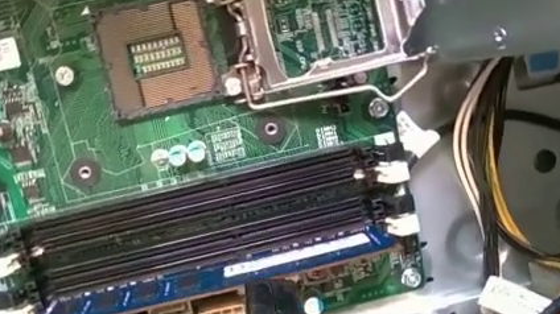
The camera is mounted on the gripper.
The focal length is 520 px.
Please work out how wide the open CPU socket is.
A) 1.9 centimetres
B) 0.9 centimetres
C) 3.8 centimetres
D) 7.8 centimetres
C
Not the pixel distance, the real one: how far is the open CPU socket at pixel (157, 53) from the ram at pixel (192, 281)?
A) 30.9 centimetres
B) 20.2 centimetres
C) 8.6 centimetres
D) 13.2 centimetres
C
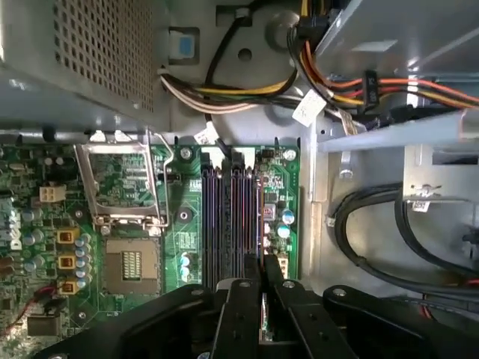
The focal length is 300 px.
Please work out how wide the open processor socket is.
A) 6.2 centimetres
B) 2.3 centimetres
C) 3.8 centimetres
C
Not the pixel distance, the real one: how far is the open processor socket at pixel (131, 265) from the ram at pixel (261, 217)?
A) 9.9 centimetres
B) 1.3 centimetres
C) 5.0 centimetres
D) 2.6 centimetres
A
